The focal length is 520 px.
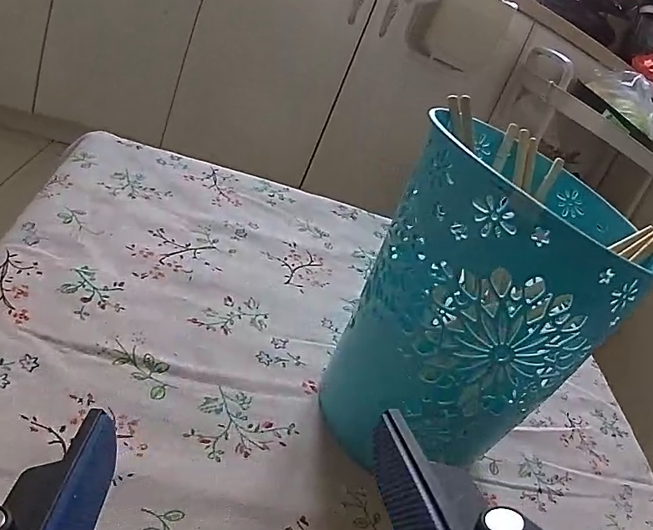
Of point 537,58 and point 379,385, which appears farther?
point 537,58

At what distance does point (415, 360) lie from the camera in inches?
8.43

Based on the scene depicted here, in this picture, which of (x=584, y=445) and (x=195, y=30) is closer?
(x=584, y=445)

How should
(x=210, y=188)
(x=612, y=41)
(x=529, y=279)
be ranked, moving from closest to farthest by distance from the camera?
1. (x=529, y=279)
2. (x=210, y=188)
3. (x=612, y=41)

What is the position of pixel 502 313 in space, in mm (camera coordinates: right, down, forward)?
(66, 17, 185)

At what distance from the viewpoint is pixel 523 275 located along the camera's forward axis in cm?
17.5

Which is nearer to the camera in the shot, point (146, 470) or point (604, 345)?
point (146, 470)

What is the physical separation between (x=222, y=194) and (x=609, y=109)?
95.6 cm

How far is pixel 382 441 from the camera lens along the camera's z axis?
0.112 meters

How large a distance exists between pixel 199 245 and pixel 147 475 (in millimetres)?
183

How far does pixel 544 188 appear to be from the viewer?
26.2cm

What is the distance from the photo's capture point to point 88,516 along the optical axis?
8.4 cm

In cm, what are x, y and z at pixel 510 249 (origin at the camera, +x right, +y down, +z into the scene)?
(6.6, -0.6, 17.5)

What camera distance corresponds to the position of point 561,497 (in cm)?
28.7

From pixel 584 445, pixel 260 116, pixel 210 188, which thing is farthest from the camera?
pixel 260 116

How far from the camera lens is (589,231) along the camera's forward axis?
26.2 centimetres

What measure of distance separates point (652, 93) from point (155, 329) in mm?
1385

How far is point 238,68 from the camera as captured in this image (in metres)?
1.146

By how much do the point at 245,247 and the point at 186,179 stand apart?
0.091 metres

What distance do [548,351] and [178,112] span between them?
46.35 inches

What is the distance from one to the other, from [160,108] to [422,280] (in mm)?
1151

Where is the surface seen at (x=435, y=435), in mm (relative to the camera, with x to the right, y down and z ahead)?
(52, 77, 225)

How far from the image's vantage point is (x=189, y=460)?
209mm
